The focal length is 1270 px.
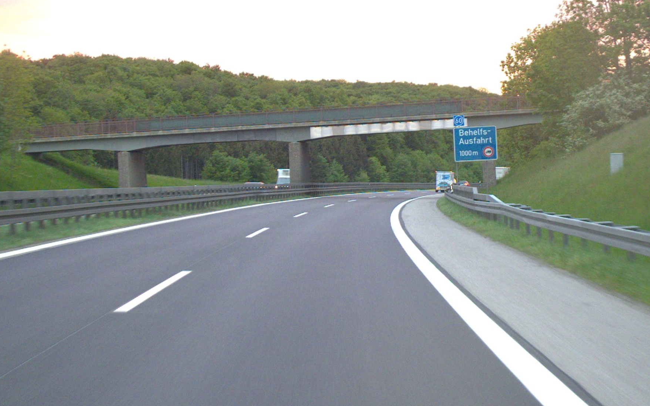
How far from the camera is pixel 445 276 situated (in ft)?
62.9

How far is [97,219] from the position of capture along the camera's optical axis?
120 ft

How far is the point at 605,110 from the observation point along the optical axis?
7020 cm

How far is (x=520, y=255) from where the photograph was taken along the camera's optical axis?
2418cm

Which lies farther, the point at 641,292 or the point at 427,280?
the point at 427,280

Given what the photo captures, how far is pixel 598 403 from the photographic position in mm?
8617

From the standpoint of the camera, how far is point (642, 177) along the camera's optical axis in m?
39.2

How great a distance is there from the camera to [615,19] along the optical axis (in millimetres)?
69807

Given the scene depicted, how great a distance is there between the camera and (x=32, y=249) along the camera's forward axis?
2463cm

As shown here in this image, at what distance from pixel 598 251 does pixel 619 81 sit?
50.2 meters

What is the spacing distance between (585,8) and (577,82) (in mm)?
7345

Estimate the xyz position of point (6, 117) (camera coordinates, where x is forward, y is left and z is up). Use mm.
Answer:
(76906, 19352, 5137)

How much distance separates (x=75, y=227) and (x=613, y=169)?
2213 cm

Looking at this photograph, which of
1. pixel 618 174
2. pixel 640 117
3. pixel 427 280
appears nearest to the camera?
pixel 427 280

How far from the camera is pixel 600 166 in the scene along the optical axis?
167 ft

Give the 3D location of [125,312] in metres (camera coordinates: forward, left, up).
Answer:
(14.05, 2.22, -1.20)

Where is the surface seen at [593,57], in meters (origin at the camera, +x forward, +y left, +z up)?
(70.46, -14.96, 8.09)

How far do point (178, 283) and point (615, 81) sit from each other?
182ft

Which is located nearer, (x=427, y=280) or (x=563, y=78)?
(x=427, y=280)

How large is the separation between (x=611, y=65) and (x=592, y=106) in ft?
30.7

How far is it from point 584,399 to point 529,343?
9.78 ft

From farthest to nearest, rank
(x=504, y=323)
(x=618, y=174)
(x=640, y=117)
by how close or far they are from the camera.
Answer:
1. (x=640, y=117)
2. (x=618, y=174)
3. (x=504, y=323)
